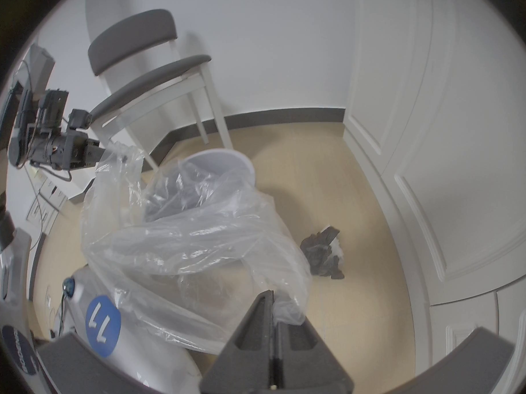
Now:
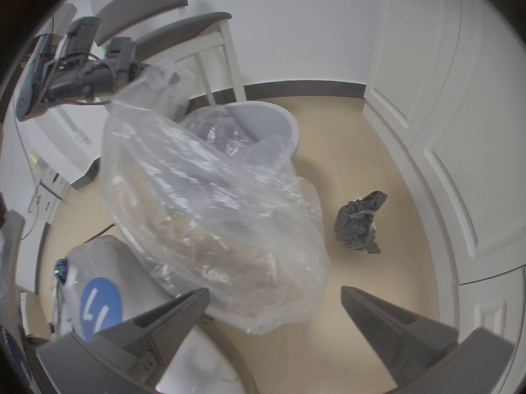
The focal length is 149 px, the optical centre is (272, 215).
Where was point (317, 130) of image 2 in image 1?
[296, 159]
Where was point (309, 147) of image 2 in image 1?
[287, 177]
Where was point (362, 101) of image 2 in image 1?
[343, 126]
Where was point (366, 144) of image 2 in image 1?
[343, 170]
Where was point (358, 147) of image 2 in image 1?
[334, 173]
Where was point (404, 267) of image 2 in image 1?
[374, 288]
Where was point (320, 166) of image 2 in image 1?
[295, 195]
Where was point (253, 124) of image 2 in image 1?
[227, 167]
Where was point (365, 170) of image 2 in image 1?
[339, 197]
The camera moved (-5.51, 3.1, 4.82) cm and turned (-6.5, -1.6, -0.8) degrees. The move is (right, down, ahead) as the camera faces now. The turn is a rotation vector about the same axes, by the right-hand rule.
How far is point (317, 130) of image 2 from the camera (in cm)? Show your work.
Same point in image 1: (296, 159)
Lens distortion: too large to triangulate
Depth by eye ~ 53.9 cm
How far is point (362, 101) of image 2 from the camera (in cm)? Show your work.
Same point in image 1: (343, 126)
Lens distortion: too large to triangulate
Depth by eye ~ 66.0 cm
